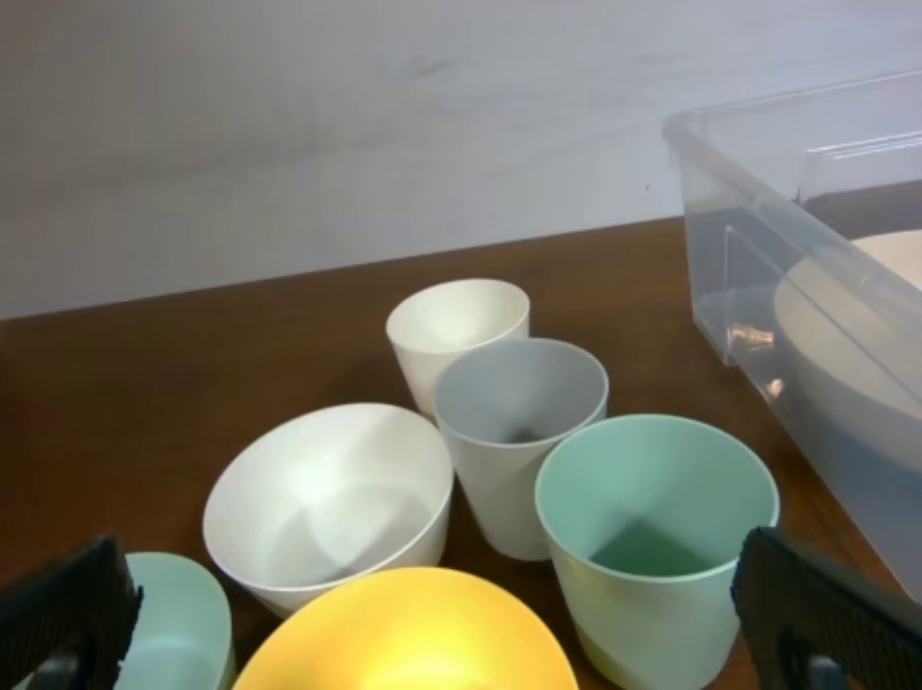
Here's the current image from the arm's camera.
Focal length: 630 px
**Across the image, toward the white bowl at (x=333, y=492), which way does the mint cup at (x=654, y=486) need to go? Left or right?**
left

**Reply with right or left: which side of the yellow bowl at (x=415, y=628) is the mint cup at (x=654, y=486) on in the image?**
right

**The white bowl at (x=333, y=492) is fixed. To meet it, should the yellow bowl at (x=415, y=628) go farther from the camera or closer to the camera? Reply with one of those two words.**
farther

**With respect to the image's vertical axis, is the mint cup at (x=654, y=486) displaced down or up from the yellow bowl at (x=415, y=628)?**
up

